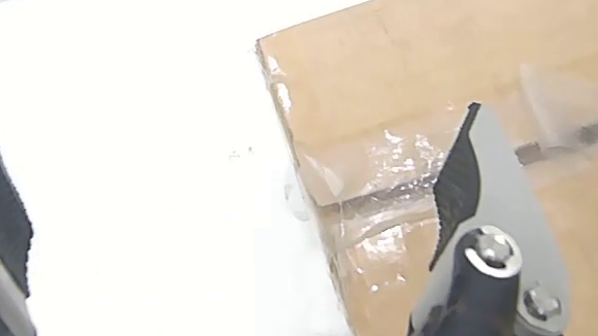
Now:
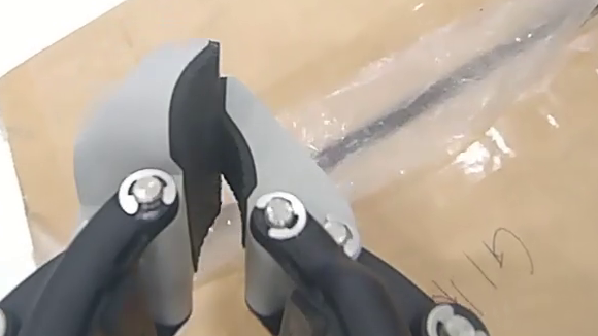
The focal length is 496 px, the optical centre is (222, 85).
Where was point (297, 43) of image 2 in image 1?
[542, 52]
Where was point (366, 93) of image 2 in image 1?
out of view
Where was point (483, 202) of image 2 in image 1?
out of view
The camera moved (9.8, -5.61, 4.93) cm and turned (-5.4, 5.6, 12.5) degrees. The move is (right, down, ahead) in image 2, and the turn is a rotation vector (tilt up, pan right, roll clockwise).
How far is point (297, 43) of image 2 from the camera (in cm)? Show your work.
Same point in image 1: (542, 52)
Lens distortion: too large to triangulate
Depth ≈ 21.2 cm
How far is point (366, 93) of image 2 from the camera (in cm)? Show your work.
Same point in image 1: out of view, so can't triangulate
Depth ≈ 19.4 cm
